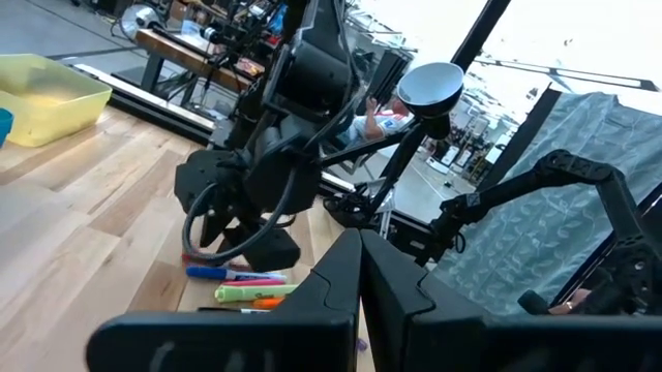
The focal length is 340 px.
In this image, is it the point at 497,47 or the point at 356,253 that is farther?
the point at 497,47

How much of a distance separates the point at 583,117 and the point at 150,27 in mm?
2758

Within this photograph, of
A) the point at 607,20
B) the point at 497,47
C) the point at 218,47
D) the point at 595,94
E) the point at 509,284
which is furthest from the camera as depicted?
the point at 497,47

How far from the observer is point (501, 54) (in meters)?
4.680

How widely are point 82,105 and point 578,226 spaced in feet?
9.061

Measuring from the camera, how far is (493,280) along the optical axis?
273.0 centimetres

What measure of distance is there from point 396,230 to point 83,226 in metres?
0.718

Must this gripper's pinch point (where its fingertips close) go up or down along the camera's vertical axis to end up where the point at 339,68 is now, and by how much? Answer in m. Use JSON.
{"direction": "up", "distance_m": 0.141}

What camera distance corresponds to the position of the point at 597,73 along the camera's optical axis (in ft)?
13.580

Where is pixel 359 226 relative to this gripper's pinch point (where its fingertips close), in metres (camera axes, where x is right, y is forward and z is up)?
(0.050, 0.656, -0.066)

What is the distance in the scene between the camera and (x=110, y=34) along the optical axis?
13.005 ft

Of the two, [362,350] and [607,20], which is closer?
[362,350]

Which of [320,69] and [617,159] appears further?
[617,159]

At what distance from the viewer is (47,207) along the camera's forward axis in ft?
1.268

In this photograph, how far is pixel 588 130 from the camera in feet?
7.336

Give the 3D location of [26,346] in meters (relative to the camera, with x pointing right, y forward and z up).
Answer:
(-0.240, 0.260, -0.123)

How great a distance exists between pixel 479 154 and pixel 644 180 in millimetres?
3123

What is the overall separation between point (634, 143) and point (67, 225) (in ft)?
8.691

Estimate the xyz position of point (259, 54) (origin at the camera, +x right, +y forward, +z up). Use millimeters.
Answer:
(-422, 1901, 771)

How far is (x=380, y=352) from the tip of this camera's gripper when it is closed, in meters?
0.036

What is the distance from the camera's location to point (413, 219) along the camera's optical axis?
992mm

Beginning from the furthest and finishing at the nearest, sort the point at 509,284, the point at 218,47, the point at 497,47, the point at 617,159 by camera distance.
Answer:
the point at 497,47 → the point at 509,284 → the point at 617,159 → the point at 218,47

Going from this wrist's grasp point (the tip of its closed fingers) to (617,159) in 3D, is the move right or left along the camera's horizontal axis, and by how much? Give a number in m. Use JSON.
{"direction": "right", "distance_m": 1.728}

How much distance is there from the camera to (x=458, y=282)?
302.6 centimetres

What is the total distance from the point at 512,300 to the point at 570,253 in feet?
1.784

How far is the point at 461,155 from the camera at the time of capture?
16.421 feet

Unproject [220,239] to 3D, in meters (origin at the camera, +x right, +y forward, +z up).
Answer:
(-0.165, 0.493, -0.073)
